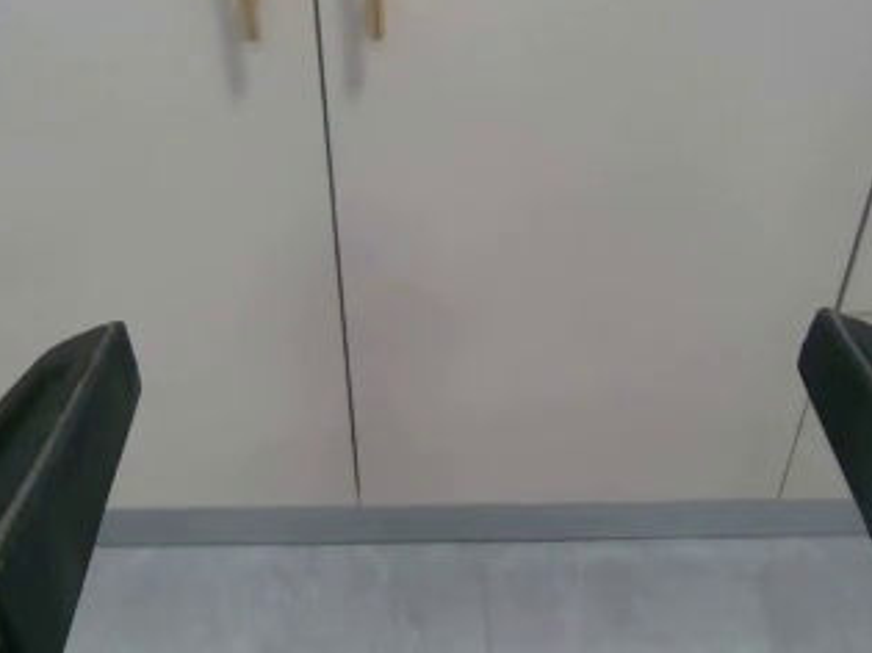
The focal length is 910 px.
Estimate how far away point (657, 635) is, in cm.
92.9
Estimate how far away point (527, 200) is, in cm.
70.5
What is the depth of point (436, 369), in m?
0.812
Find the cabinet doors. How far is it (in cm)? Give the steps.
Location: (574, 184)
Opposite edges: (336, 189), (862, 189)
Apparent size = 862 - 336 = 526 px
Real size ≈ 41.1 cm
Distance = focal length × real size / apparent size = 910 × 41.1 / 526 = 71.1 cm
